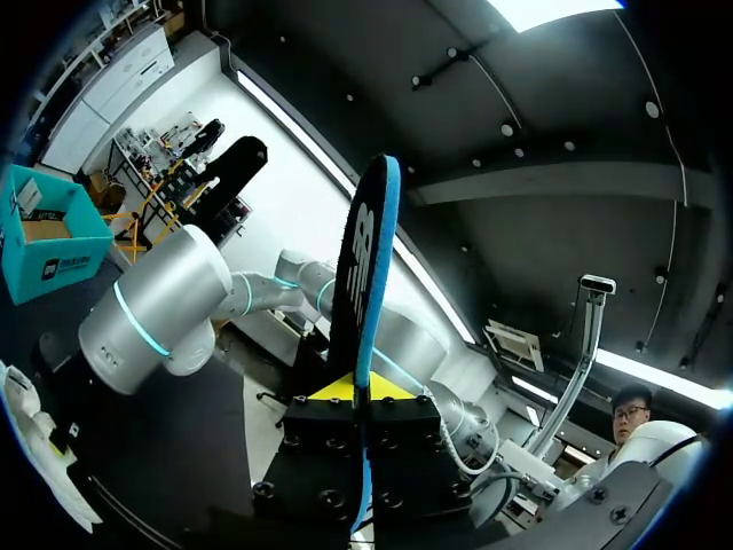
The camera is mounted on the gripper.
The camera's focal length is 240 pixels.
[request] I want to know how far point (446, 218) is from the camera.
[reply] Roughly 3.38 metres
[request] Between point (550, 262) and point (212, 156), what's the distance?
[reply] Roughly 4.46 metres
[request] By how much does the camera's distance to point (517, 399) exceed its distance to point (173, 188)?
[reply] Roughly 2.83 metres
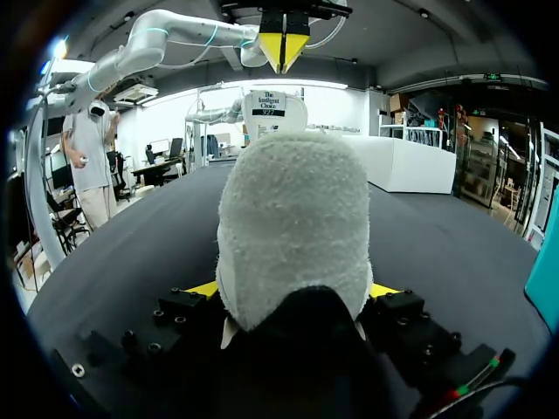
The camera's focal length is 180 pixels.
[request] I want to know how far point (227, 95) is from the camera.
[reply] Roughly 3.82 metres
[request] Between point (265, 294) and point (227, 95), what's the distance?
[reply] Roughly 5.16 metres
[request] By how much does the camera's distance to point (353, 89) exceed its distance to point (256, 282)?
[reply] Roughly 3.88 metres
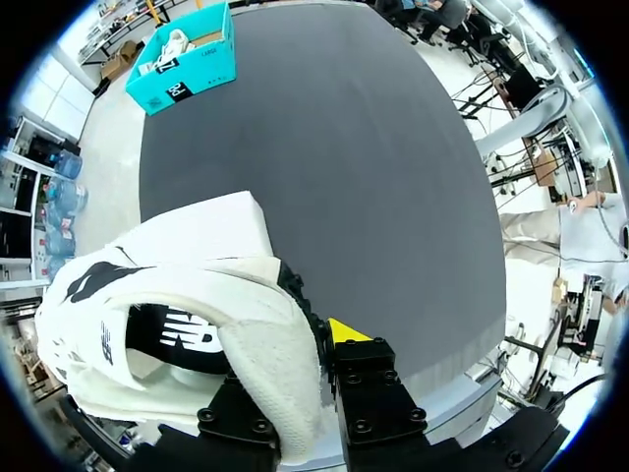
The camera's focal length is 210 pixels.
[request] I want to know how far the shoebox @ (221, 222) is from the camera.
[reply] Roughly 0.26 metres
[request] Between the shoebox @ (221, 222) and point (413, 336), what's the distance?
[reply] Roughly 0.47 metres
